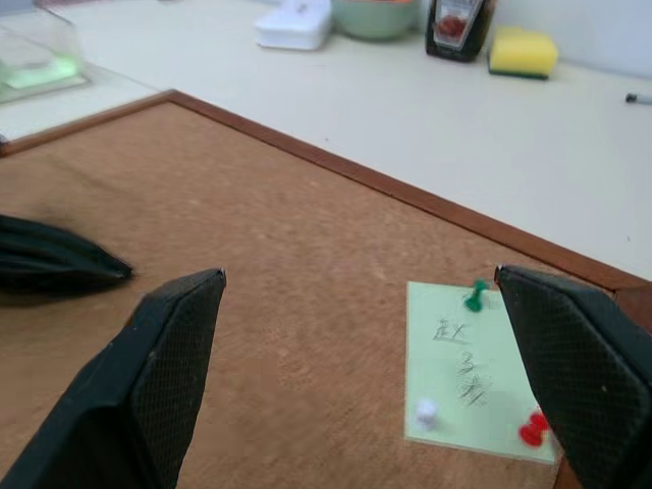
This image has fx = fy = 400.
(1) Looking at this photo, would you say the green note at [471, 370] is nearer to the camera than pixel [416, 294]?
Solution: yes
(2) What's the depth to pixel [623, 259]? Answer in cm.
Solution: 22.4 cm
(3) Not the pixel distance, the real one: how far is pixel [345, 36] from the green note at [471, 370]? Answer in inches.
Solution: 20.8 in
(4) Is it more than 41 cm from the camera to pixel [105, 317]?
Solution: no
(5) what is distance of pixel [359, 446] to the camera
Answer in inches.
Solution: 5.3 in
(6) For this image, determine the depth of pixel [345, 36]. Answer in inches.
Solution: 21.9 in
